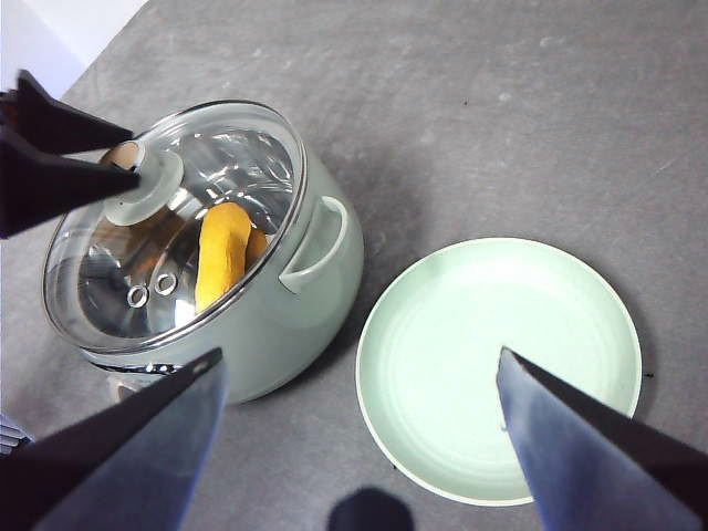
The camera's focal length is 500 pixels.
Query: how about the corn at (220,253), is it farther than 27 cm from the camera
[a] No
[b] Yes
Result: [b] Yes
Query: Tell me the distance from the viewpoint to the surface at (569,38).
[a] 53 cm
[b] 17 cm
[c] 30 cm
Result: [a] 53 cm
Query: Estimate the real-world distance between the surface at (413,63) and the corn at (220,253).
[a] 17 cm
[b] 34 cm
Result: [b] 34 cm
